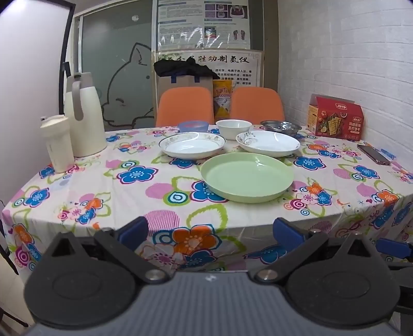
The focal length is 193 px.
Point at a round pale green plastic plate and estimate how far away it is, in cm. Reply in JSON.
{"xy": [248, 177], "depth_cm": 38.9}
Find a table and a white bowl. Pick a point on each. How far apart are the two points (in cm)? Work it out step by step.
Table: at (77, 181), depth: about 36.6 cm
White bowl: at (234, 128), depth: about 56.2 cm
Difference in the image plane: about 40.5 cm
Depth difference = 56.2 - 36.6 = 19.6 cm
Straight-line distance = sqrt(difference in the image plane^2 + depth difference^2) = sqrt(40.5^2 + 19.6^2) = 45.0 cm
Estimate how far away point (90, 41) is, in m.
1.248
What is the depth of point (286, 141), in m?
0.542
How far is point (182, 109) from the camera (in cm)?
114.7
